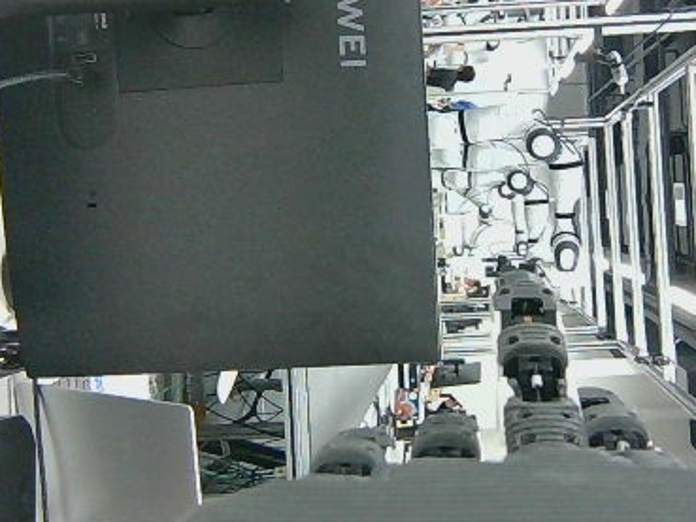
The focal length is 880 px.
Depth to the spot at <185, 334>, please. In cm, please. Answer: Depth: 66 centimeters.
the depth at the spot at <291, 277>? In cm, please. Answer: Roughly 64 centimeters from the viewpoint.
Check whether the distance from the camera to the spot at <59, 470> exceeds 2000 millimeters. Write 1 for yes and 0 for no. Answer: 0
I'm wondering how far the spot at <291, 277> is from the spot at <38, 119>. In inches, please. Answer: Around 9 inches.
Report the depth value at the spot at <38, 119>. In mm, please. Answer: About 676 millimeters.
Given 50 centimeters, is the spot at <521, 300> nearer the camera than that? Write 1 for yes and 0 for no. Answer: 1
